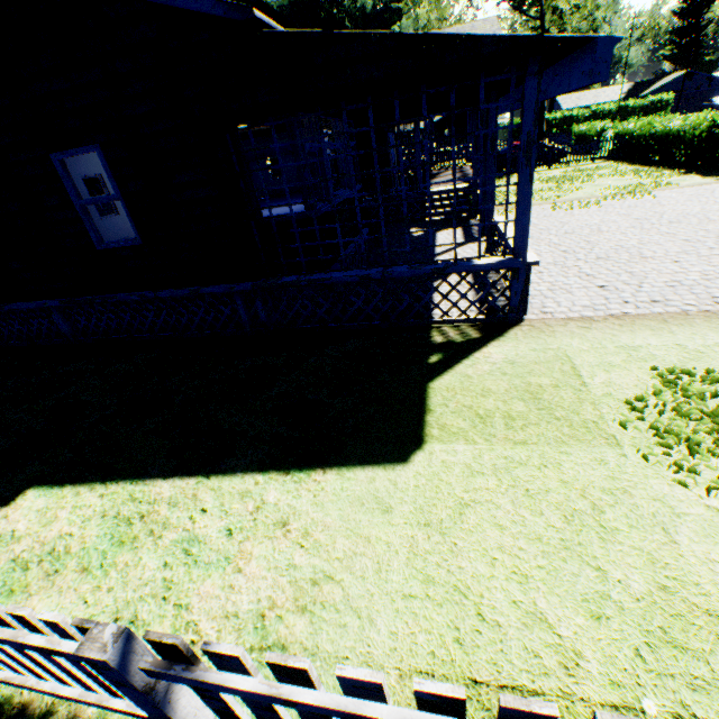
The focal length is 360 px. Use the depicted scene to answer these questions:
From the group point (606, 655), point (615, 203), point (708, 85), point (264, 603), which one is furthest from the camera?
point (708, 85)

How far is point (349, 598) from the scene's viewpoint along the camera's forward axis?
8.87 feet

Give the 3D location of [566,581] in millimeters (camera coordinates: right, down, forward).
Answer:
(1491, 1596, 2586)

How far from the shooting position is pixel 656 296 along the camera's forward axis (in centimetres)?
610

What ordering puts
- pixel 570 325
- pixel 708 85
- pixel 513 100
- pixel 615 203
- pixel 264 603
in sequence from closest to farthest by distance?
pixel 264 603, pixel 513 100, pixel 570 325, pixel 615 203, pixel 708 85

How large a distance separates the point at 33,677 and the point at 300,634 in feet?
5.54

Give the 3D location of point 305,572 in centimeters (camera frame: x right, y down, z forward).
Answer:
(-44, 173, 292)

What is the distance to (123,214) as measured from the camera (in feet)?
50.4

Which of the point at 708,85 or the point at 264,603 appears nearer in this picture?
the point at 264,603

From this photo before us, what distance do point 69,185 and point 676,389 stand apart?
9.57m

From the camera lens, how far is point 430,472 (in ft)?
11.8

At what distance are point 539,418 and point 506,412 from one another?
13.9 inches

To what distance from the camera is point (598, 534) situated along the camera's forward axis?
2.84 meters

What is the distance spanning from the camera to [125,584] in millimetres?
3062

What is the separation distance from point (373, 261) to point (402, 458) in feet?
25.6

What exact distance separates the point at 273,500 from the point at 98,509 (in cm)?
196

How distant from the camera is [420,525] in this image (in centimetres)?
313

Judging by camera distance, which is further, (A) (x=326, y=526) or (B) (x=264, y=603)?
(A) (x=326, y=526)

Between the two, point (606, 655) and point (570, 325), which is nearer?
point (606, 655)

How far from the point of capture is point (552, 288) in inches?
276

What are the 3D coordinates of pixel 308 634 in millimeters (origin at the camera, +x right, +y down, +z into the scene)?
(-361, 1941, 2541)

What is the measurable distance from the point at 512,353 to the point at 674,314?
8.81 ft

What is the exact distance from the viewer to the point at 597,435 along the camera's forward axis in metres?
3.70
